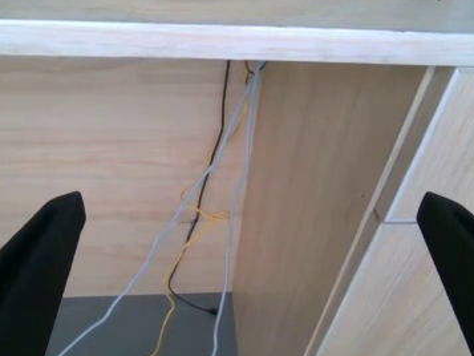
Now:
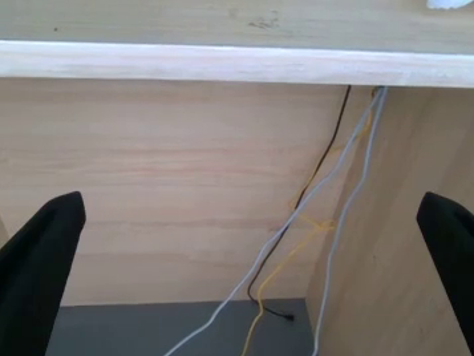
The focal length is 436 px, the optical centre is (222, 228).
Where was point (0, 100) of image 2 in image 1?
out of view
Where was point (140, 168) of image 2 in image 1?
[31, 159]
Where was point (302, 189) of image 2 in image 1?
[202, 180]
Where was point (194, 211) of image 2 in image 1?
[97, 203]
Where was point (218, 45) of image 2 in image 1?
out of view
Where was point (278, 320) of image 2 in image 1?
[201, 315]
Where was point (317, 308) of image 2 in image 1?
[237, 303]
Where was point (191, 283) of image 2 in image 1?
[111, 276]
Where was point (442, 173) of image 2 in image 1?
[288, 160]
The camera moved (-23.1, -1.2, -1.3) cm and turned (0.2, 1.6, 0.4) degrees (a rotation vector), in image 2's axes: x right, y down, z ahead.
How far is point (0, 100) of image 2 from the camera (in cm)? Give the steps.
Match in image 1: out of view, so can't triangulate
Depth ≈ 69.5 cm
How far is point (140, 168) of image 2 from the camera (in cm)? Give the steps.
Match in image 1: (31, 159)
Lens distortion: small
With the camera's turn undone = (31, 159) rotated by (-0.2, -1.6, -0.4) degrees = (16, 161)
Parallax in x = 16 - 140 = -124 px
Pixels from centre = 16 - 222 = -206 px
Depth = (focal length · move right - pixels from centre · move ahead) / parallax = (436 · (-23.1) - (-206) · (-1.3)) / (-124) = (-10071.6 - 267.8) / (-124) = -10339.4 / (-124) = 83.4 cm
